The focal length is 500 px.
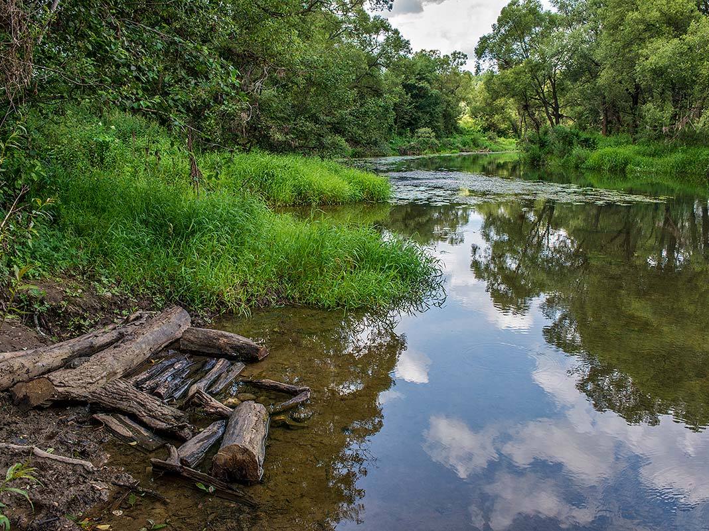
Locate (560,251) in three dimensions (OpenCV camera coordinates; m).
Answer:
(4.29, -0.29, 10.40)

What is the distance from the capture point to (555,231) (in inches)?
486

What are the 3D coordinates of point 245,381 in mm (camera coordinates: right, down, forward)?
(-998, 1063, 4604)

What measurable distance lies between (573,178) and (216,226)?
69.3 ft

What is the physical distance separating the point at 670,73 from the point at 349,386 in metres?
24.5

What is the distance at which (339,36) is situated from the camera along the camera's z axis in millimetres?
26419

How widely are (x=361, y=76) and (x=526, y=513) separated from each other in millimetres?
28718

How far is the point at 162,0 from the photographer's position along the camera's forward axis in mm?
5957

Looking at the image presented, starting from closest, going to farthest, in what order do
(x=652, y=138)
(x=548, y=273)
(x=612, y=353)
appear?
(x=612, y=353) < (x=548, y=273) < (x=652, y=138)

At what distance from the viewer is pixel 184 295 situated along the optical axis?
6.10 m

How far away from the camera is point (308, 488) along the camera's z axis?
3274 mm

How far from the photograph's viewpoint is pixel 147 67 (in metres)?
5.74

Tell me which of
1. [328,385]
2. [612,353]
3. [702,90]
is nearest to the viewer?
[328,385]

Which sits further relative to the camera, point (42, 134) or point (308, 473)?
point (42, 134)

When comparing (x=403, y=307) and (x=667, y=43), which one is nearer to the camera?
(x=403, y=307)

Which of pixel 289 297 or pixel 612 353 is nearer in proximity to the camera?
pixel 612 353

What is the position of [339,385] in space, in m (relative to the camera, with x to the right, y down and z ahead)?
(-0.14, 1.13, 4.70)

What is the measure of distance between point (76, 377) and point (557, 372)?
4.45 metres

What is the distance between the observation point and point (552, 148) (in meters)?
32.2

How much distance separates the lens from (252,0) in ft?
38.7

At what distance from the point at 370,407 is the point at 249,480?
142 cm

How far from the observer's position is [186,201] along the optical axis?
7.87 m

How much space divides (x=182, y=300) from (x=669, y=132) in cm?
2668
